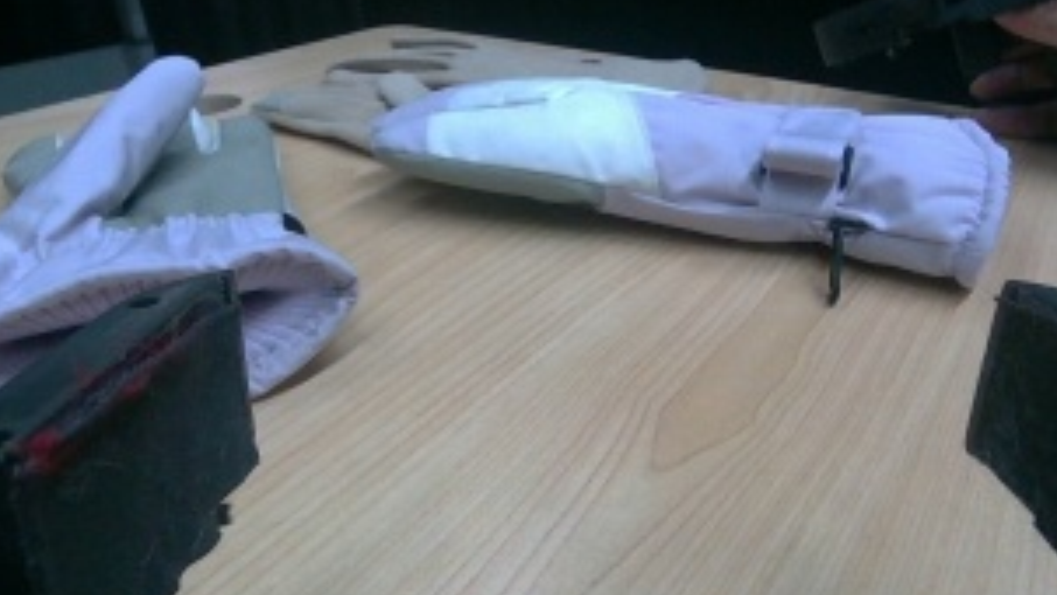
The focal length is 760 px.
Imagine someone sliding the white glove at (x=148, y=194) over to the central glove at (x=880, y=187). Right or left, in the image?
right
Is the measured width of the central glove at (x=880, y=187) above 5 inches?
No
